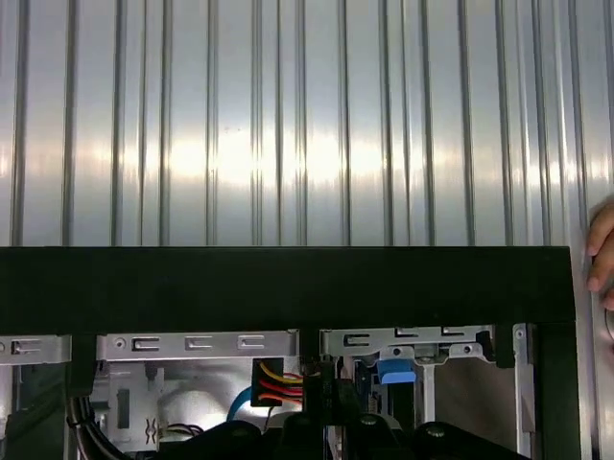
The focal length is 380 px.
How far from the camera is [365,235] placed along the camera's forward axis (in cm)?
34.7

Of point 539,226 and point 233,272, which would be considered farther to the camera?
point 539,226

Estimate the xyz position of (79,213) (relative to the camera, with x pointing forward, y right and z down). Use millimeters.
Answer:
(320, -194, -18)

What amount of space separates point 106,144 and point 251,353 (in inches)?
10.08

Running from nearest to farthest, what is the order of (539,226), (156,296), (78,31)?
(156,296)
(78,31)
(539,226)

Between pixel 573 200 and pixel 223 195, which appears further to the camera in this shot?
pixel 573 200

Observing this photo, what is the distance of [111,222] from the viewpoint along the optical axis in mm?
322

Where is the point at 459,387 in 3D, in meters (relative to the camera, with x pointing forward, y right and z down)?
(0.270, 0.109, 0.110)

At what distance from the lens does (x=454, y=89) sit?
0.364 m

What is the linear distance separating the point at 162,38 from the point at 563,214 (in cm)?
41.3

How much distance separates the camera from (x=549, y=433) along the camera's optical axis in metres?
0.171

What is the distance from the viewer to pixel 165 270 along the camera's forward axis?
15.8cm

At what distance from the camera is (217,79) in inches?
13.37

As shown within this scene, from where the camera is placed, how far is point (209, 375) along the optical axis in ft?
1.060

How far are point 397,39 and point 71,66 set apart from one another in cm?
29.6

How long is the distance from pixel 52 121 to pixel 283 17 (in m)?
0.224

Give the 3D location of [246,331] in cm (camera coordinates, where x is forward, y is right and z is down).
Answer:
(16.1, -2.6, 4.1)

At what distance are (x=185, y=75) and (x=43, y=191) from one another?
0.157m

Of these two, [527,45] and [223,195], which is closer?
[223,195]

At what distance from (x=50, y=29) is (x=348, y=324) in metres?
0.363

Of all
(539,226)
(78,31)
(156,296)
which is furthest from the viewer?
(539,226)

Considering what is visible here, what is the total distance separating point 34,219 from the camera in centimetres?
31.5

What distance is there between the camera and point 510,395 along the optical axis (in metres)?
0.182
